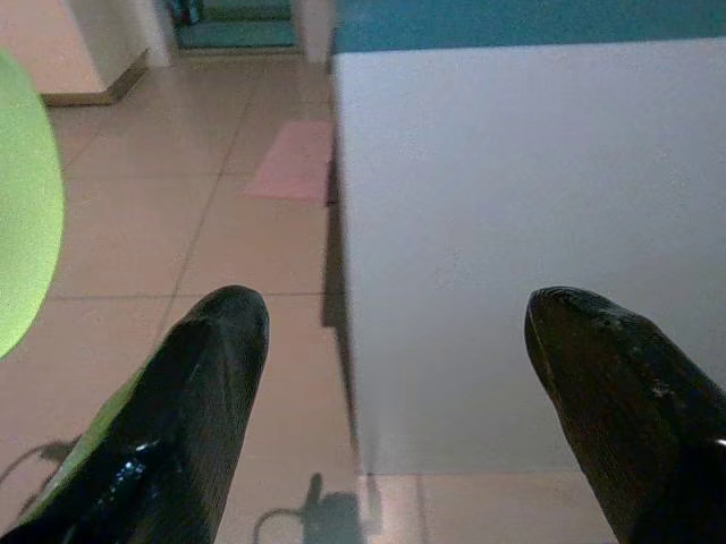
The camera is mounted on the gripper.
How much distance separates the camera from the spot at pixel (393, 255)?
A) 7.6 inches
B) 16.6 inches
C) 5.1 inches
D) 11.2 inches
B
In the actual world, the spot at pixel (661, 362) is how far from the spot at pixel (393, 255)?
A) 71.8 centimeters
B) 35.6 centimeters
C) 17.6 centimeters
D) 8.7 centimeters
B
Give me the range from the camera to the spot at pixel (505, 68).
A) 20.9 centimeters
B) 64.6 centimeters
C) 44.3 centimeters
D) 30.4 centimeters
D
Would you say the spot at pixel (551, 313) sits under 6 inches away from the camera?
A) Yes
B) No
A
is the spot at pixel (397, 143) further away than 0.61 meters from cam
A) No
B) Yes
A
